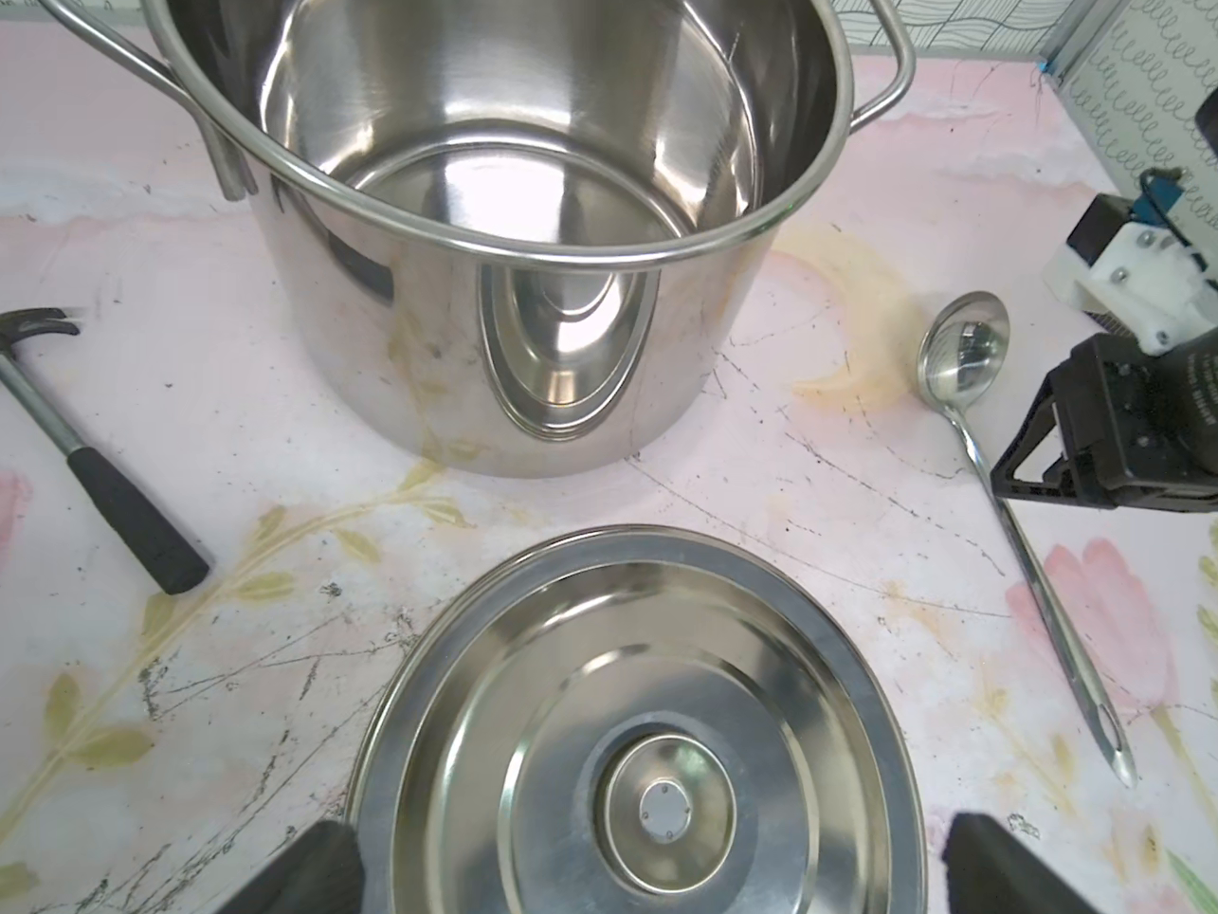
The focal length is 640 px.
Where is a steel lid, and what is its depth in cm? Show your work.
Pixel: (635, 813)
Edge pixels: (349, 801), (917, 801)
Apparent span = 917 − 349 = 568 px
Actual span ≈ 26.6 cm
Distance = focal length × actual span / apparent span = 640 × 26.6 / 568 = 30.0 cm
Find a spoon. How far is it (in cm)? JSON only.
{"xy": [970, 335], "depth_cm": 40.1}
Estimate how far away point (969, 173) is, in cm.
54.3
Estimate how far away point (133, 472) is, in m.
0.31
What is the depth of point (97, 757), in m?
0.26
